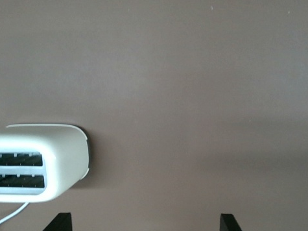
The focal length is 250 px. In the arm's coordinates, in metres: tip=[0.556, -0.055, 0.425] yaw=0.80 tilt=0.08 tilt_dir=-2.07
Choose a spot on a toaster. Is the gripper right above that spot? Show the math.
Toaster: at (20, 168)
Going straight down, the gripper lands at: (171, 140)
Gap right in the picture ≈ -0.276 m
Gap up in the picture ≈ -0.032 m
Picture right, in the arm's axes = (cos(yaw), sin(yaw)) = (cos(0.80), sin(0.80)) = (0.697, 0.717)
Picture up, in the arm's axes = (-sin(yaw), cos(yaw)) = (-0.717, 0.697)
Move = gap right × picture right + gap up × picture up = -0.276 × (0.697, 0.717) + (-0.032) × (-0.717, 0.697) = (-0.169, -0.220) m
New position = tip + move = (0.556, -0.055) + (-0.169, -0.220) = (0.387, -0.275) m
Length of the move = √((-0.169)² + (-0.220)²) = 0.277 m
Lined up (within 0.02 m)? 0.277 ≥ 0.02, so no
